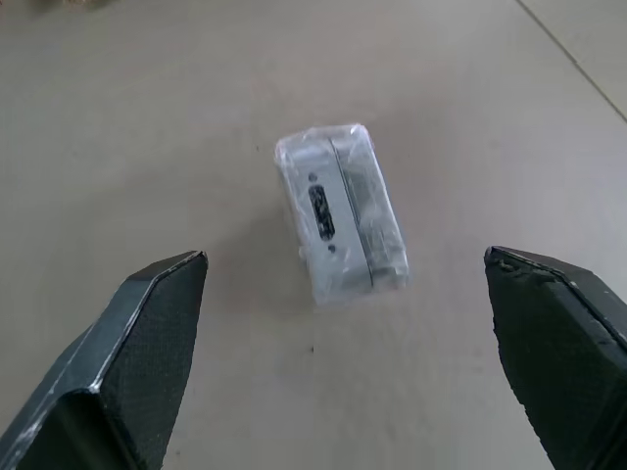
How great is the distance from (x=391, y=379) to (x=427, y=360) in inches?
0.48

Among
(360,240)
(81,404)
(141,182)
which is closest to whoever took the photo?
(81,404)

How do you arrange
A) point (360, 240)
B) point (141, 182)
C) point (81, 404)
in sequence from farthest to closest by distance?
point (141, 182)
point (360, 240)
point (81, 404)

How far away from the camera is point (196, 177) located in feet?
0.444

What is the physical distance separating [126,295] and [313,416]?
0.229ft

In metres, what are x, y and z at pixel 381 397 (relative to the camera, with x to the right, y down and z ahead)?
(0.022, 0.049, 0.115)

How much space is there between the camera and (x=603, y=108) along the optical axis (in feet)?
0.514

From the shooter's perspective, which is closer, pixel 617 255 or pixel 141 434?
pixel 141 434

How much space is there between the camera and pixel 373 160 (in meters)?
0.105

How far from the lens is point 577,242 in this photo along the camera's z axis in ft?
0.442

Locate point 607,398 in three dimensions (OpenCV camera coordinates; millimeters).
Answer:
(45, 25, 57)

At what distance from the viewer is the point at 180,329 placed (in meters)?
0.082

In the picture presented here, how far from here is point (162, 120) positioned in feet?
0.464

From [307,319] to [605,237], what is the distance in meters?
0.111

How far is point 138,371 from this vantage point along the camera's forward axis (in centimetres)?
6.3

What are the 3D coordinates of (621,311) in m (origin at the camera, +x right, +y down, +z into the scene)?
(0.051, 0.013, 0.063)

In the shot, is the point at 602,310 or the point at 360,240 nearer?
the point at 602,310

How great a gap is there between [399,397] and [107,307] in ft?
0.284

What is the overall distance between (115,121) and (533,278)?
5.52 inches

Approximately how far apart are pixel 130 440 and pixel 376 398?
0.076 meters

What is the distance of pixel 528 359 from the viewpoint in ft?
0.256

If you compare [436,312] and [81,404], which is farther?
[436,312]

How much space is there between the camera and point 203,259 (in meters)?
0.101
